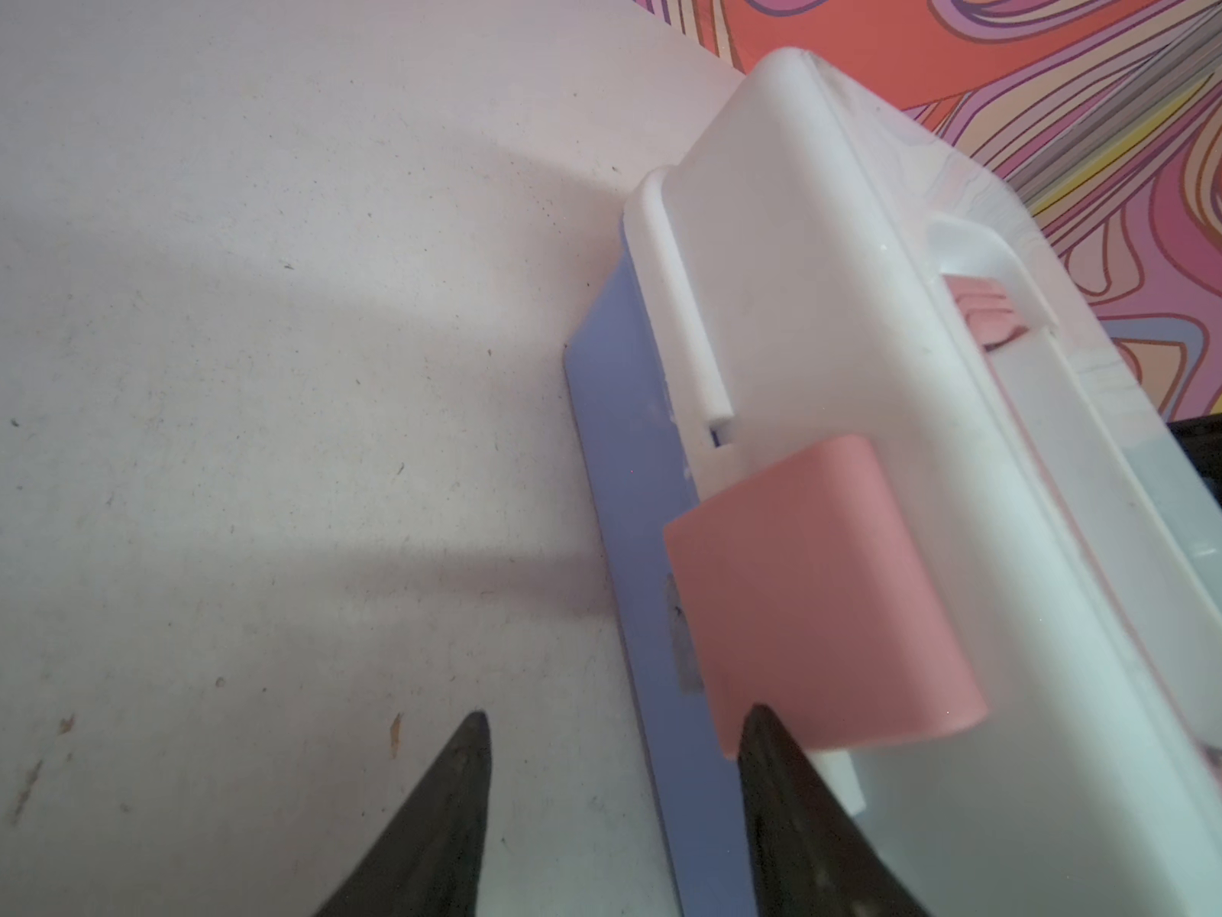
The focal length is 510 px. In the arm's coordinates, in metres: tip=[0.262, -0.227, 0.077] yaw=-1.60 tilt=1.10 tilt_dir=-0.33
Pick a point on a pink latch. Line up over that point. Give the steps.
Pink latch: at (819, 587)
Spot straight below the gripper: (487, 761)
Offset right in the image ≈ 0.024 m
Offset up in the image ≈ 0.023 m
Image right, in the arm's axes = (cos(yaw), sin(yaw)) = (cos(-1.60), sin(-1.60)) = (-0.029, -1.000)
Image up, in the arm's axes = (-sin(yaw), cos(yaw)) = (1.000, -0.029)
Move = offset right × image right + offset up × image up = 0.024 × (-0.029, -1.000) + 0.023 × (1.000, -0.029) = (0.022, -0.025) m
Goal = tip + move = (0.262, -0.227) + (0.022, -0.025) = (0.284, -0.252) m
Distance to move = √(0.022² + (-0.025)²) = 0.033 m
Lined up to begin with (within 0.02 m)? 0.033 ≥ 0.02, so no
